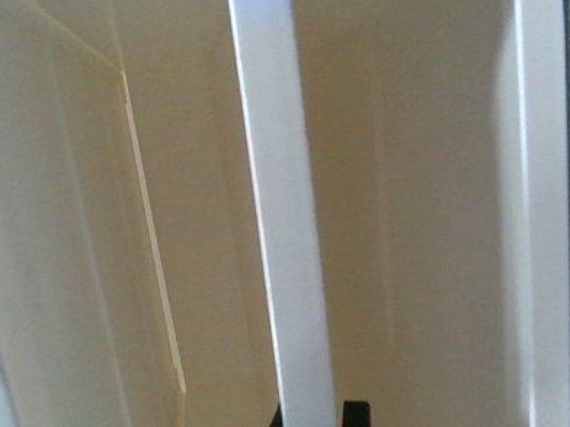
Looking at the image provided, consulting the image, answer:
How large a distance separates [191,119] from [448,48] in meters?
0.249

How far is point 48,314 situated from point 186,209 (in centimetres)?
25.0

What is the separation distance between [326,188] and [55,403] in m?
0.205

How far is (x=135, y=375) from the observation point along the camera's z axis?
0.280m

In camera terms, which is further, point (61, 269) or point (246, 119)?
point (61, 269)

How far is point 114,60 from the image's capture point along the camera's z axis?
348mm

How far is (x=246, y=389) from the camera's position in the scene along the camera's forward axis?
0.427 meters

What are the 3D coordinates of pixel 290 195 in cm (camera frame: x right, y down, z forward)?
(0.1, -0.4, 11.8)

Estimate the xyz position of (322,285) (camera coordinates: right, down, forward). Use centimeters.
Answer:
(0.8, 1.6, 12.2)

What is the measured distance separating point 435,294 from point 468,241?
40 mm

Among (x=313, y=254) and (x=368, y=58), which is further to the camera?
(x=368, y=58)

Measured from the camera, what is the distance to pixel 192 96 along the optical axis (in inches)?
15.35

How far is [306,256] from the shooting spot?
4.74 inches

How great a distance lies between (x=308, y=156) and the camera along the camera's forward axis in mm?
118

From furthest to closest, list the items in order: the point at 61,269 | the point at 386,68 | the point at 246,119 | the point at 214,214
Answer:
the point at 214,214, the point at 386,68, the point at 61,269, the point at 246,119

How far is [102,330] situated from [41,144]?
80 millimetres

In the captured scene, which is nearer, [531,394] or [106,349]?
[531,394]

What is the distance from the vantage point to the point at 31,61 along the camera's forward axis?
189 millimetres

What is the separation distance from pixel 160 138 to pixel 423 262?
0.777ft

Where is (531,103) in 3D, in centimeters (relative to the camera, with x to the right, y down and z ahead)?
(6.1, -2.7, 13.4)

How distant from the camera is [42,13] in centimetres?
20.4

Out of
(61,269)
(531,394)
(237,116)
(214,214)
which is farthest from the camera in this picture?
(214,214)

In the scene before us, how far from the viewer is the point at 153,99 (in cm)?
39.2
